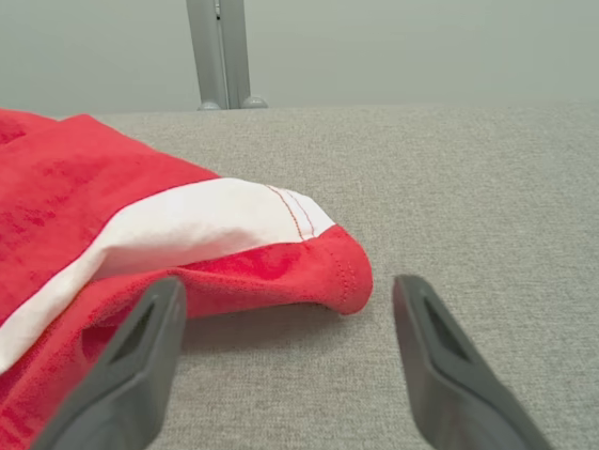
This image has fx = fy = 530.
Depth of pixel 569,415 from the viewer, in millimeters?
Maybe 186 mm.

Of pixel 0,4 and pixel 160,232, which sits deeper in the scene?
Pixel 0,4 is deeper.

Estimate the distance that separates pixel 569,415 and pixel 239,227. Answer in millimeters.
Estimated: 134 mm.

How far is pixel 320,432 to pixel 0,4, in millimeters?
That's roughly 659 mm.

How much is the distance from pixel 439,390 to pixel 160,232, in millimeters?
Approximately 122 mm.

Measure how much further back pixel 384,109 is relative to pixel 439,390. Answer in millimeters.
Looks like 304 mm.

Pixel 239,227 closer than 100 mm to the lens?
nope

